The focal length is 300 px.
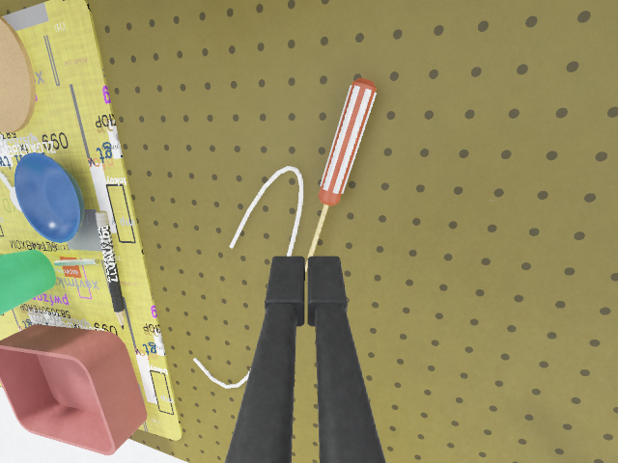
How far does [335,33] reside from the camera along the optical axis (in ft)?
0.604

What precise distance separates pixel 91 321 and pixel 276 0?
1.188 feet

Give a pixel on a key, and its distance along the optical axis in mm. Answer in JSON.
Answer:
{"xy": [11, 188], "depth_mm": 315}

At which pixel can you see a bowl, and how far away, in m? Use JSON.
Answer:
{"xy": [48, 197], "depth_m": 0.299}

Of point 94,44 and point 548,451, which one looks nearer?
point 548,451

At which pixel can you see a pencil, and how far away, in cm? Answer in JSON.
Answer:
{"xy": [110, 264], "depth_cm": 29.1}

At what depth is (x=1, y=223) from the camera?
13.47 inches

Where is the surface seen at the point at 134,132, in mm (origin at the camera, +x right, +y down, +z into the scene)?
(-145, -82, 252)

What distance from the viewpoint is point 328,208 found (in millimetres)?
215

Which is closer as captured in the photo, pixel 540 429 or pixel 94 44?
pixel 540 429

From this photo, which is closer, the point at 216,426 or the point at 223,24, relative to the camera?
the point at 223,24

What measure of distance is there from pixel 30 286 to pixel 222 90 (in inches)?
11.42

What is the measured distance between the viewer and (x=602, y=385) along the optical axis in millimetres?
188

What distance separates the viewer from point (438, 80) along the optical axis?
6.83 inches

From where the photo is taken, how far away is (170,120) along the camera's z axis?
0.238 meters

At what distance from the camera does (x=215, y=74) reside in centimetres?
21.6

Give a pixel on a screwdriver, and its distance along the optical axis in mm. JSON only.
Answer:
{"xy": [344, 149], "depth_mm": 186}

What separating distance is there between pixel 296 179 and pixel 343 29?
9.6cm

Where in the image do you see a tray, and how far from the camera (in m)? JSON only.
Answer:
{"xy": [66, 388], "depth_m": 0.387}

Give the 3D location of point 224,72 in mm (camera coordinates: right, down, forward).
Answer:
(-59, -112, 213)

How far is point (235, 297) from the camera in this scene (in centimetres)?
26.4

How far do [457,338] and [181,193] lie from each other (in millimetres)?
239
